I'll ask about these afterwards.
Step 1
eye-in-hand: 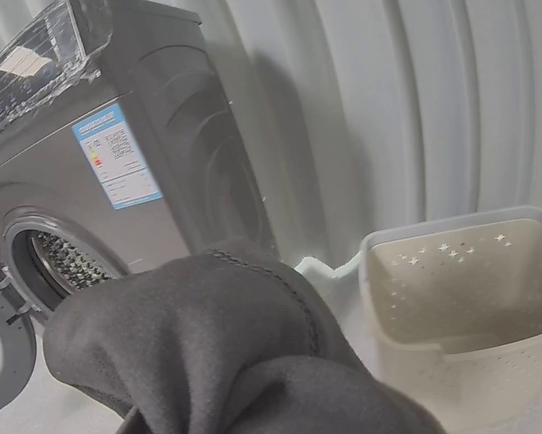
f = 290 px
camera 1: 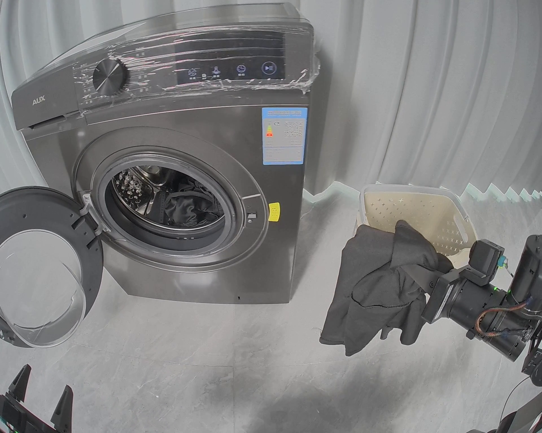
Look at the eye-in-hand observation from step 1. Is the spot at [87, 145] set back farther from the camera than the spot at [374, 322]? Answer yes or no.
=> No
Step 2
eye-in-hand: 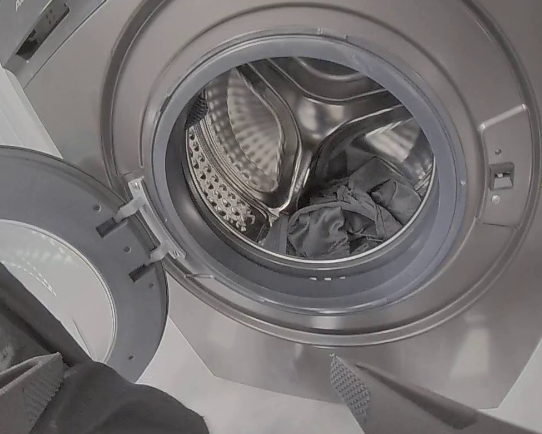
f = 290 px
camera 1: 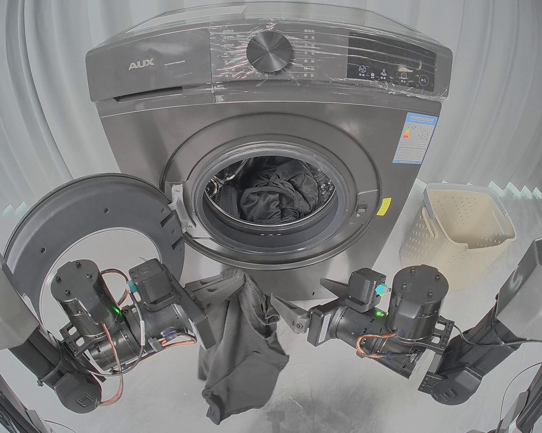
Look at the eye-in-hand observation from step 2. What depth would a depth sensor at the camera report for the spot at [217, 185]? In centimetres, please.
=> 61.8
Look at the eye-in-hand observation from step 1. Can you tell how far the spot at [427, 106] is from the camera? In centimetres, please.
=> 76.1
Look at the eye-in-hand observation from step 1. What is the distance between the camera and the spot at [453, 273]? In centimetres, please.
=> 57.7
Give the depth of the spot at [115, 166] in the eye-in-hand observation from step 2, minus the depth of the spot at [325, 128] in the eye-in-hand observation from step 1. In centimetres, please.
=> -45.0
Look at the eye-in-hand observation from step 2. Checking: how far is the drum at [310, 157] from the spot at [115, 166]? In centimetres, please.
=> 37.2
